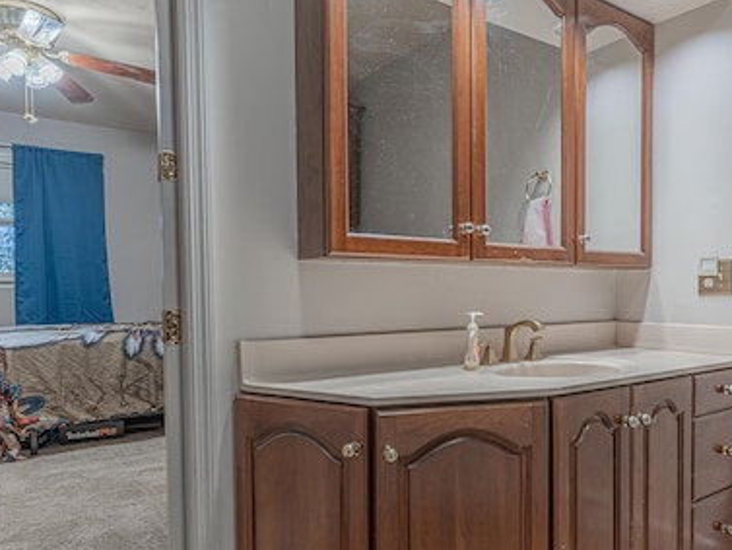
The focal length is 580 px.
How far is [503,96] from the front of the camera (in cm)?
190

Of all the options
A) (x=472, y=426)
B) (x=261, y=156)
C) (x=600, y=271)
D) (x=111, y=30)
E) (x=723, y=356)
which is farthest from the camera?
(x=111, y=30)

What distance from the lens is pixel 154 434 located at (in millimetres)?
4461

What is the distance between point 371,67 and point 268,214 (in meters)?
0.50

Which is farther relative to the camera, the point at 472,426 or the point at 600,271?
the point at 600,271

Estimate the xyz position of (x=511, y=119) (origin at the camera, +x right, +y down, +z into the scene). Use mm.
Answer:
(492, -515, 1929)

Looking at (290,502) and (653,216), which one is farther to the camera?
(653,216)

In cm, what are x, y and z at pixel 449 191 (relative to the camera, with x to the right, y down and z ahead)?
(26, -25, 176)

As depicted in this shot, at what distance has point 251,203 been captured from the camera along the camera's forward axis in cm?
167

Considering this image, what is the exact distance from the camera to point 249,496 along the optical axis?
1.58m

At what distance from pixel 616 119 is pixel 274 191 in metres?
1.38

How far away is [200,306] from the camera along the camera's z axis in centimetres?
158

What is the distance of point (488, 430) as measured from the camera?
4.53ft

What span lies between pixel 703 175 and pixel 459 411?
150 cm

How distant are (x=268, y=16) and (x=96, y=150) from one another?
4754 mm

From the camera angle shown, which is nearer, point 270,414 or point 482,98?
point 270,414

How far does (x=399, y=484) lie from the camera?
1.33m

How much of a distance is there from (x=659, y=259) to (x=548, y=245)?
66cm

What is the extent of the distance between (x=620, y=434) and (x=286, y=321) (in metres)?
1.01

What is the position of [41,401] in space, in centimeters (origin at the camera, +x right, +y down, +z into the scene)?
(-206, 83, 400)

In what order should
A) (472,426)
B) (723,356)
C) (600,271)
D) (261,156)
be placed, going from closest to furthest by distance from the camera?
1. (472,426)
2. (261,156)
3. (723,356)
4. (600,271)

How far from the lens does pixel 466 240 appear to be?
1.77 m

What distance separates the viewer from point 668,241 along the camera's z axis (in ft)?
7.37
